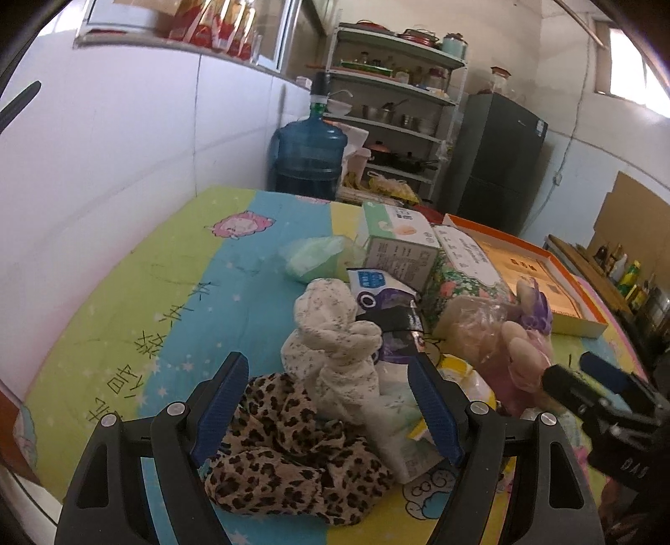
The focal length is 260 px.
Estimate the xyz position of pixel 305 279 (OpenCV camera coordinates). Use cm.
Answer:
(-2.2, -0.6, 23.6)

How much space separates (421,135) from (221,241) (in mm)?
1927

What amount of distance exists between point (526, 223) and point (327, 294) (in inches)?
94.57

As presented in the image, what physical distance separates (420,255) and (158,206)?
35.7 centimetres

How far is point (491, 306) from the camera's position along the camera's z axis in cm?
17.4

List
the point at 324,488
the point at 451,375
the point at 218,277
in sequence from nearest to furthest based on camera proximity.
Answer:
the point at 324,488
the point at 451,375
the point at 218,277

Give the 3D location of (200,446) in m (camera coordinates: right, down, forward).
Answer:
(-0.040, 0.049, 0.061)

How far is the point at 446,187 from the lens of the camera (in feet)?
6.456

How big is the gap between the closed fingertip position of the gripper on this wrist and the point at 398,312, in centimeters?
7.5

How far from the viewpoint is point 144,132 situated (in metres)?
0.223

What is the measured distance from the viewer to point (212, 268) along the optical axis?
246mm

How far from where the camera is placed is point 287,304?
0.224 meters

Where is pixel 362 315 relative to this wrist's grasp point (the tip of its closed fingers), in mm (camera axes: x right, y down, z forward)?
(24, -14, 60)

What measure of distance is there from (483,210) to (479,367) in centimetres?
201.5

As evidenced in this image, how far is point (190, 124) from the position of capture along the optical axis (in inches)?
12.71

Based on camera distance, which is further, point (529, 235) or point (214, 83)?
point (529, 235)

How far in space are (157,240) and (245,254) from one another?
129mm

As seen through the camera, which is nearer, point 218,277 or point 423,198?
point 218,277

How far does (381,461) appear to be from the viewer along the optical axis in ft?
0.383

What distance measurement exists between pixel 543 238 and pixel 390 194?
4.558 ft

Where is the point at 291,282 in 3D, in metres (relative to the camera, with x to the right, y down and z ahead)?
(-0.037, -0.004, 0.246)

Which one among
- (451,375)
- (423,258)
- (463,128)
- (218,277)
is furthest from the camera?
(463,128)

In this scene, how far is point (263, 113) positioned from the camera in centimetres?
64.0

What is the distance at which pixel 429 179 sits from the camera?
5.971 ft

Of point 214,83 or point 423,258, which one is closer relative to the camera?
point 423,258

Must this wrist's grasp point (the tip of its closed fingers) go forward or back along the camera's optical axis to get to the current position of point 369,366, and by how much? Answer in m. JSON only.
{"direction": "forward", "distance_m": 0.022}

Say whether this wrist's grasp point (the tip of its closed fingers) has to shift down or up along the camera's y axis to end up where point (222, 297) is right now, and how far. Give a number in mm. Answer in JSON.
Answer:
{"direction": "up", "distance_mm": 25}
